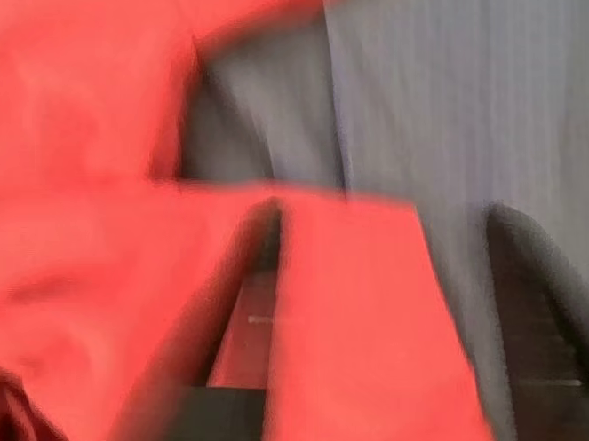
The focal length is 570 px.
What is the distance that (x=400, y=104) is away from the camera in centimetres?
23.7

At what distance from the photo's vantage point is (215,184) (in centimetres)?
25.1

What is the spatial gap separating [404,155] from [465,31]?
0.192ft

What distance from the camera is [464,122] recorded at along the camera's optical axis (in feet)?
0.760

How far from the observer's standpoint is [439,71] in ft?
0.774

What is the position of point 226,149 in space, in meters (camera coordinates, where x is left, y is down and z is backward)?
(0.028, -0.030, -0.252)

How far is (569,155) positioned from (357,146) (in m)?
0.086

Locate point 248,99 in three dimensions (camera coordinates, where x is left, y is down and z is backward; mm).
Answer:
(19, -52, -250)

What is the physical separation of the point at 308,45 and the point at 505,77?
3.30 inches

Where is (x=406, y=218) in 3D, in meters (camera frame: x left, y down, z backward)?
(-0.045, 0.000, -0.225)

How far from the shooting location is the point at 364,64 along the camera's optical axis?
0.793 feet

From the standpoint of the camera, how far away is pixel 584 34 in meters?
0.231

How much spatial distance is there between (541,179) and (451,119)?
0.144 ft

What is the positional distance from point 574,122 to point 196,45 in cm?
15.9

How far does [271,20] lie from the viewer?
24.9cm

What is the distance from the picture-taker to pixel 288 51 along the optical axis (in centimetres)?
25.0

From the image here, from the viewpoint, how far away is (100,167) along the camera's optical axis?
0.746 feet
